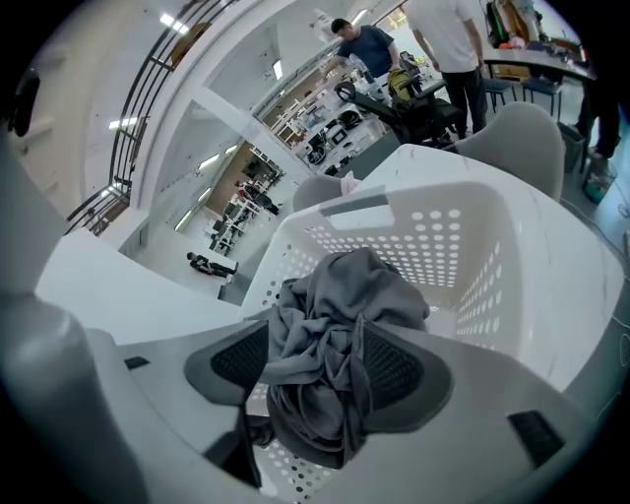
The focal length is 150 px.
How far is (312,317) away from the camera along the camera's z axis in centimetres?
17.8

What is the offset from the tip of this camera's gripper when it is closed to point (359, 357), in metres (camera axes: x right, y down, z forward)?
(0.055, 0.062, 0.028)

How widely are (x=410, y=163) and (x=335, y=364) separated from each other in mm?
541

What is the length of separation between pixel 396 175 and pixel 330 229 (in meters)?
0.372

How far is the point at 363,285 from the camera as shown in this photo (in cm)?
17.4

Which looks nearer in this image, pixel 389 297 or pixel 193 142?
pixel 389 297

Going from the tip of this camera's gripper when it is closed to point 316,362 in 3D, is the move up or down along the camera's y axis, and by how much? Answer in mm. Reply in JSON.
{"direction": "down", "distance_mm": 71}

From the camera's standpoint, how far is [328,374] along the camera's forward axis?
132mm

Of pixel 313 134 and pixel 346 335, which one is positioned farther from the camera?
pixel 313 134

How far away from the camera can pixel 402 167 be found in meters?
0.403

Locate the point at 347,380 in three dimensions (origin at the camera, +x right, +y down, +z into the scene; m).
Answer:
(0.036, 0.145, 0.131)

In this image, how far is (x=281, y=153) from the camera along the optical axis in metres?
1.875

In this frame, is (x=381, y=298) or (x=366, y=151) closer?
(x=381, y=298)

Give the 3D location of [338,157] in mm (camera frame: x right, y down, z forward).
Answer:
(424, -1705, 2466)

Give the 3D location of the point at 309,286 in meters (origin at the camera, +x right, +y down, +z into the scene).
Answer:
(-0.007, 0.049, 0.190)

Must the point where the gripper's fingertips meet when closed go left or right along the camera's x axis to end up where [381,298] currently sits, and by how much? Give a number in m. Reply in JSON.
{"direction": "right", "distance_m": 0.081}

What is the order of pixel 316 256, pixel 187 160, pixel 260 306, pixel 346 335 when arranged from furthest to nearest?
pixel 187 160 → pixel 316 256 → pixel 260 306 → pixel 346 335

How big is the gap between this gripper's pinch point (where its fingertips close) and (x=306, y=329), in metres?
0.072

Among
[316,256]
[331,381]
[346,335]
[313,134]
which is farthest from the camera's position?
[313,134]

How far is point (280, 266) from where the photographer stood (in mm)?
240

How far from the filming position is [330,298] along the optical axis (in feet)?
0.567

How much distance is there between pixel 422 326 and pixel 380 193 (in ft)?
0.477

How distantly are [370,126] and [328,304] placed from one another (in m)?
2.888

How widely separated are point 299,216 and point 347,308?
140 mm

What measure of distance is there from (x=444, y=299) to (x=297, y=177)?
2.359 metres

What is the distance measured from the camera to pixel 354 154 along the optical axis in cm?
238.9

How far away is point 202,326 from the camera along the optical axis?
0.847 meters
